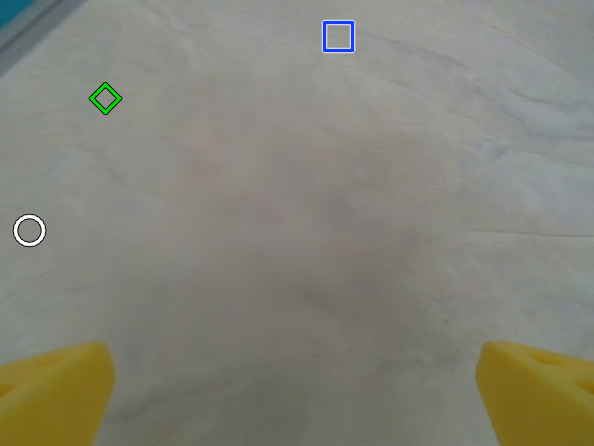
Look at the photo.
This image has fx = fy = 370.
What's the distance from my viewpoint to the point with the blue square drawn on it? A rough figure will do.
about 0.22 m
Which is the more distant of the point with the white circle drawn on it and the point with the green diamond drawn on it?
the point with the green diamond drawn on it
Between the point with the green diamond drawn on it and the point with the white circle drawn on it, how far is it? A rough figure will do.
about 0.08 m
